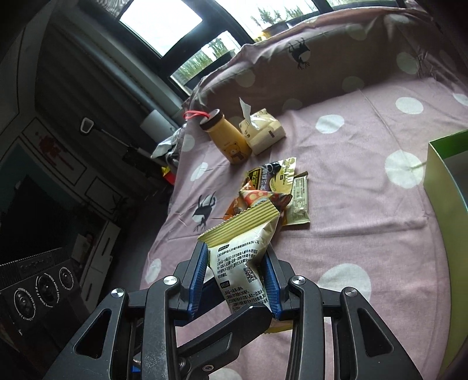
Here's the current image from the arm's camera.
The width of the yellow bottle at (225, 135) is 63 millimeters.
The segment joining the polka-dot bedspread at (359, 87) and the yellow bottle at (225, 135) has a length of 378 millimeters.
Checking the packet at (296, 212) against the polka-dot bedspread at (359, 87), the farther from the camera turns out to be the polka-dot bedspread.
